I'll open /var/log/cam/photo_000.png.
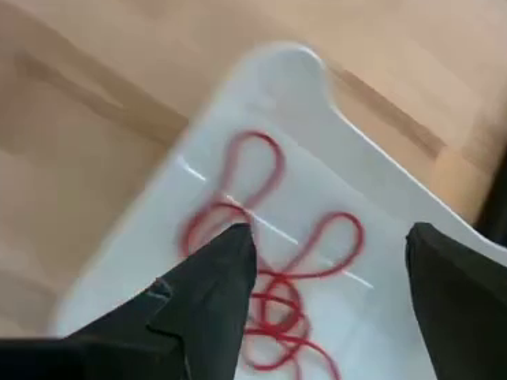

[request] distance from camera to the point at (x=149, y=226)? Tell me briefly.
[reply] Maybe 0.22 m.
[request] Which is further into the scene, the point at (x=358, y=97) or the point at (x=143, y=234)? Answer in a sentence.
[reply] The point at (x=358, y=97) sits farther back.
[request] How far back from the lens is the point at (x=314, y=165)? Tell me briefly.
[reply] Roughly 0.24 m from the viewpoint.
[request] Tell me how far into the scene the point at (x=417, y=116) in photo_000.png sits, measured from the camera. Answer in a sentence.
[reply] It's 0.27 m away.
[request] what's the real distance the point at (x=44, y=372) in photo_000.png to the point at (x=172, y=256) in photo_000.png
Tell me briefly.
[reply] Approximately 0.19 m.
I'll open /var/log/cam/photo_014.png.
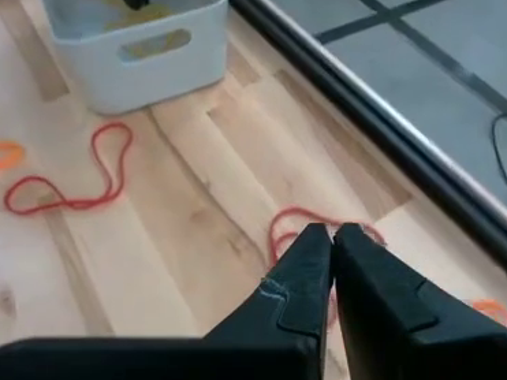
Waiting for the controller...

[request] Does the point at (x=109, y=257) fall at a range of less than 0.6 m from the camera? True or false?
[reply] True.
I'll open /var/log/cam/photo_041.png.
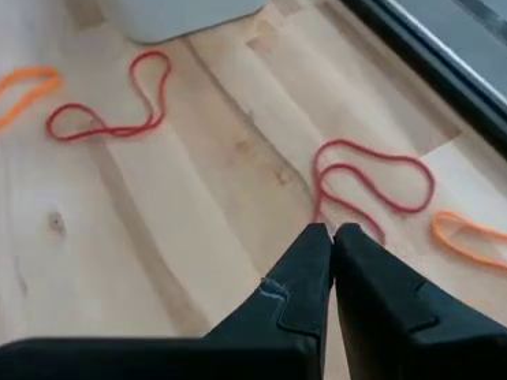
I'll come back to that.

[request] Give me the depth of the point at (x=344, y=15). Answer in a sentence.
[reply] That's 0.37 m.
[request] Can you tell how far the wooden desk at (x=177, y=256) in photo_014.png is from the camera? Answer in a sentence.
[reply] The camera is 0.30 m from the wooden desk at (x=177, y=256) in photo_014.png.
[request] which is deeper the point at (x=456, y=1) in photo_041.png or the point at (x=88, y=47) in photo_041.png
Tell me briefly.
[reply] The point at (x=456, y=1) in photo_041.png, by depth.
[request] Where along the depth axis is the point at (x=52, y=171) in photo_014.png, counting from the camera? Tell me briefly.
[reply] Estimated at 0.35 m.
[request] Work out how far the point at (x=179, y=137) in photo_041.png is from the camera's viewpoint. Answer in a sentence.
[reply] Its depth is about 0.32 m.
